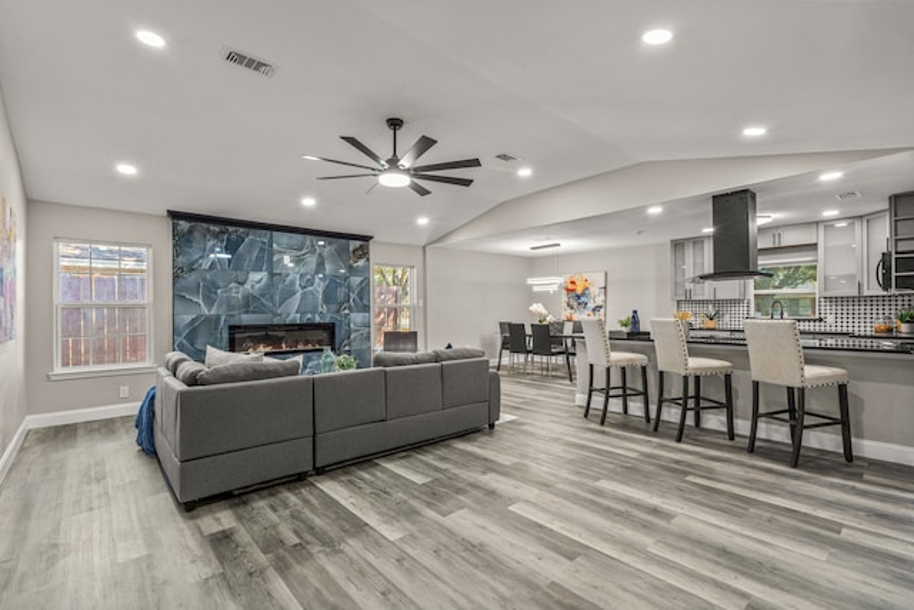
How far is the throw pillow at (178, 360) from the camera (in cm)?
365.0
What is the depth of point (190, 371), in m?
3.008
